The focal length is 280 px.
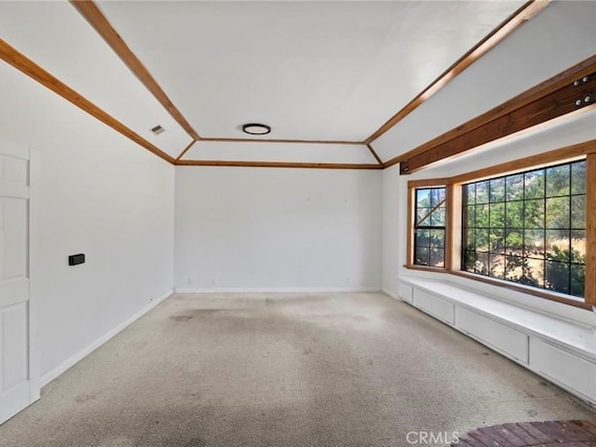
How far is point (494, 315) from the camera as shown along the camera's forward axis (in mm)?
3116

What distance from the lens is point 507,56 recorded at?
237 cm

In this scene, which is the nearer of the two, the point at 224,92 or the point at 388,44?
the point at 388,44

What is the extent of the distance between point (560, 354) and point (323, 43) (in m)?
3.28

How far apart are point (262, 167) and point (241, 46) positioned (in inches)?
131

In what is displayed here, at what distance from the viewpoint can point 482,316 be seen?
10.8ft

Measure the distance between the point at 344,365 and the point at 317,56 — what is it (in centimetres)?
294

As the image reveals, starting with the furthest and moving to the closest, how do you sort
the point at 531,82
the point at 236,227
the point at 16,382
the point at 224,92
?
the point at 236,227
the point at 224,92
the point at 531,82
the point at 16,382

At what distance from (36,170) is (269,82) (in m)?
2.26

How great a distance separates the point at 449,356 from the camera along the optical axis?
119 inches

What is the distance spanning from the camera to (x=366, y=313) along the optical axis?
175 inches

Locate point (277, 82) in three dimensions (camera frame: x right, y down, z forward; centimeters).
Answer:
(-23, -153, 305)

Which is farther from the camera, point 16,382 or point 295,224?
point 295,224

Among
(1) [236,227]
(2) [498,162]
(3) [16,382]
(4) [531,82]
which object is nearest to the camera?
(3) [16,382]

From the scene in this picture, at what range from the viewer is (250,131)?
453 cm

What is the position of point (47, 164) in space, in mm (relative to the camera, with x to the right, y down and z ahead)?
(-2176, -515, 2367)

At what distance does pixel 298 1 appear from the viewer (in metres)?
1.93

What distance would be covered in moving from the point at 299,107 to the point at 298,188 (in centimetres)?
222

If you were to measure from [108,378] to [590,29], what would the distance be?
179 inches

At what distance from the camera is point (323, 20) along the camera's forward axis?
211 cm

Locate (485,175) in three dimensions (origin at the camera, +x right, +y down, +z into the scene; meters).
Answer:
(2.64, -0.68, 4.08)

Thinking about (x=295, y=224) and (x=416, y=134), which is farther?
(x=295, y=224)

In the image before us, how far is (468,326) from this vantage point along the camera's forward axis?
352 centimetres
